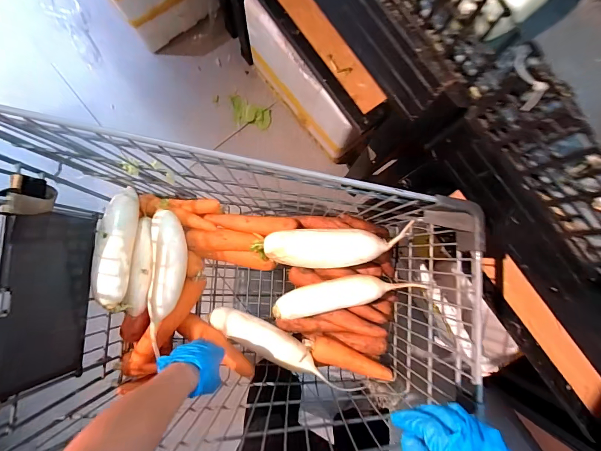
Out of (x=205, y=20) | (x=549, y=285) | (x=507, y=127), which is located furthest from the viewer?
(x=205, y=20)

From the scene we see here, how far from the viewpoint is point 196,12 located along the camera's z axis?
3.598ft

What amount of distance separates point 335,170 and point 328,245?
577mm

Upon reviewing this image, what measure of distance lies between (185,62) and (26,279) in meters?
0.946

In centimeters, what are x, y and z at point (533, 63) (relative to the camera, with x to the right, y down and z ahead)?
(20.5, -14.2, 29.5)

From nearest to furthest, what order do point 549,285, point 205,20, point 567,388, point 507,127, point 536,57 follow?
point 536,57
point 507,127
point 549,285
point 567,388
point 205,20

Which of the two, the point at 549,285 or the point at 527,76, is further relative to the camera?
the point at 549,285

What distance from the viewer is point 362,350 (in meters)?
0.691

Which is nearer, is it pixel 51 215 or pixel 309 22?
pixel 51 215

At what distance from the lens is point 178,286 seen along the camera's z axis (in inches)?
24.68

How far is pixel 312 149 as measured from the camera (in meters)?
1.153

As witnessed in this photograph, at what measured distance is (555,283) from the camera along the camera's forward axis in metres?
0.461

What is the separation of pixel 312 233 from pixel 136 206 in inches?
13.39

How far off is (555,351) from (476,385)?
1.048 feet

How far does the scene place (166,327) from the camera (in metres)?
0.637

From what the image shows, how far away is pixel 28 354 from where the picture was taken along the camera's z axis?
1.594ft

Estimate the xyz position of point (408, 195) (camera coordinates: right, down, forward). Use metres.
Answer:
(0.144, -0.040, 0.447)

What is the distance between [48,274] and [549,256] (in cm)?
71.9

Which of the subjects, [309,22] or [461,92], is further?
[309,22]

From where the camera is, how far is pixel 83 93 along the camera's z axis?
3.754ft

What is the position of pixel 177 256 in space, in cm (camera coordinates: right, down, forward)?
(-22.9, 5.7, 62.5)

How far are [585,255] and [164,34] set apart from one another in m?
1.260

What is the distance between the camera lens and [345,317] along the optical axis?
0.673 m
